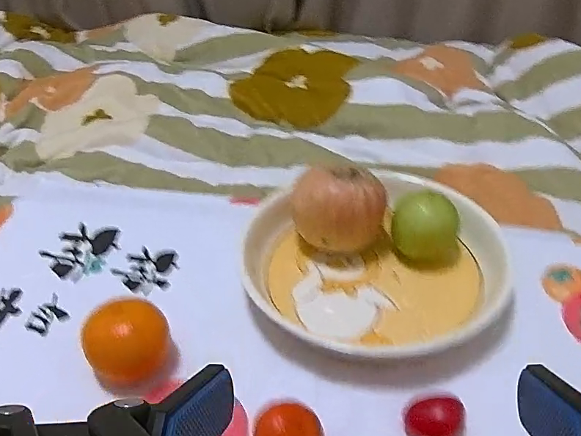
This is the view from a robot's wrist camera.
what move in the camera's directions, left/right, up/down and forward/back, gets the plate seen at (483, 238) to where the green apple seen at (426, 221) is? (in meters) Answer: Left 0.047 meters, up 0.012 meters, back 0.026 meters.
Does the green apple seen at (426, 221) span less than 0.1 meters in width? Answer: Yes.
